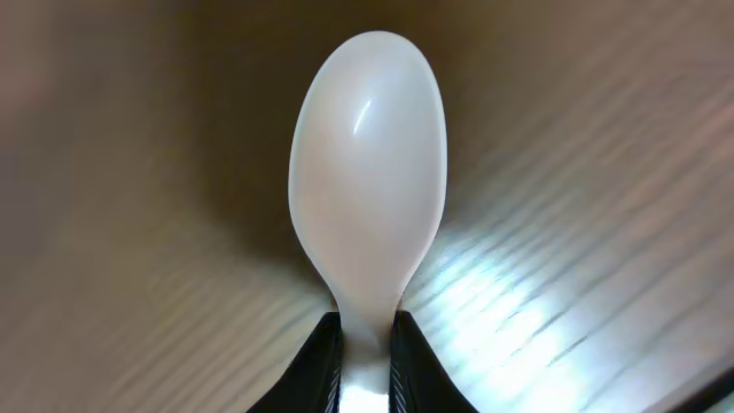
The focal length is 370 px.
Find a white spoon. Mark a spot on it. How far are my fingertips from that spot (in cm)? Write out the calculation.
Where the fingertips would meet: pixel (362, 341), depth ~ 9.5 cm
White spoon: pixel (368, 153), depth ~ 8.1 cm
Forward = object depth - fingertip depth = 8.1 - 9.5 = -1.4 cm
Right of the fingertips ~ 0.1 cm
Down from the fingertips ~ -4.6 cm
Distance = sqrt(forward**2 + right**2 + down**2) = sqrt((-1.4)**2 + 0.1**2 + (-4.6)**2) = 4.8 cm
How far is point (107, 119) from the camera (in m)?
0.091
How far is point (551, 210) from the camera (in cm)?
8.9
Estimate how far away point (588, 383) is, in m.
0.105
